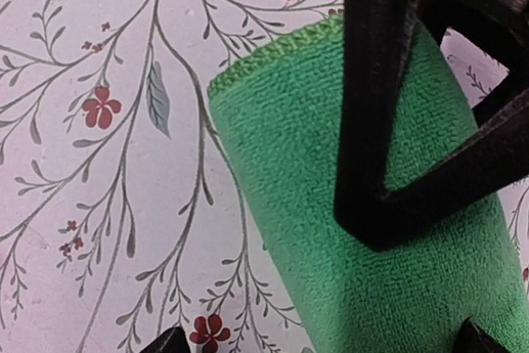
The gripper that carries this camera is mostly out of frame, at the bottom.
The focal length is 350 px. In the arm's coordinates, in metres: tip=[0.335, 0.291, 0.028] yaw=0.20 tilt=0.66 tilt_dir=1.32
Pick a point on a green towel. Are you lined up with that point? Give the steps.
Green towel: pixel (382, 314)
Going straight down, the gripper lands at: (313, 341)
Offset right in the picture ≈ 0.014 m
Offset up in the picture ≈ 0.012 m
Picture right, in the arm's axes = (cos(yaw), sin(yaw)) = (cos(0.20), sin(0.20)) = (0.980, 0.199)
Picture up, in the arm's axes = (-sin(yaw), cos(yaw)) = (-0.199, 0.980)
Move = offset right × picture right + offset up × picture up = 0.014 × (0.980, 0.199) + 0.012 × (-0.199, 0.980) = (0.011, 0.015) m
Goal = tip + move = (0.335, 0.291) + (0.011, 0.015) = (0.346, 0.306) m
Distance to move = √(0.011² + 0.015²) = 0.019 m
Lined up (within 0.02 m)? 0.019 < 0.02, so yes
